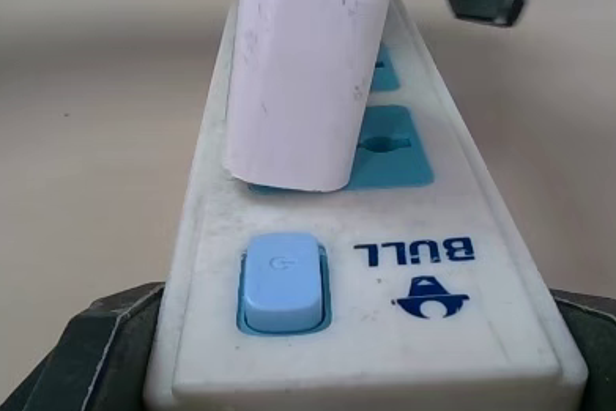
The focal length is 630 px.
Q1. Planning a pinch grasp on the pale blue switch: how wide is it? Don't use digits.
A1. One centimetre.

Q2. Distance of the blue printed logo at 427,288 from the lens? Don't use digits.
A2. Nine centimetres.

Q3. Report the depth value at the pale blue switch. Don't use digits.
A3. Eight centimetres.

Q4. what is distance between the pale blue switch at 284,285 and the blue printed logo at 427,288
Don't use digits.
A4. Two centimetres.

